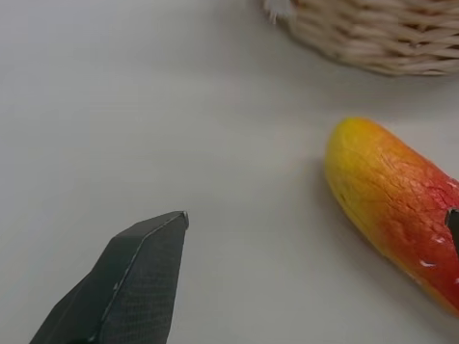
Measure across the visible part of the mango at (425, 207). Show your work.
Real size ≈ 4.7 cm
Opposite edges: (386, 257), (451, 177)
Size in the image = √((451 − 386)² + (257 − 177)²) = 103 px
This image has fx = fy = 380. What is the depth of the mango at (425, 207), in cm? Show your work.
Depth = focal length × real size / size in the image = 380 × 4.7 / 103 = 17.3 cm
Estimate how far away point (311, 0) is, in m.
0.217
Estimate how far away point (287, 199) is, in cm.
19.5
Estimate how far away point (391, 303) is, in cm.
17.1
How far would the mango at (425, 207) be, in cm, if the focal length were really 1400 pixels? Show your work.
Depth = focal length × real size / size in the image = 1400 × 4.7 / 103 = 63.9 cm
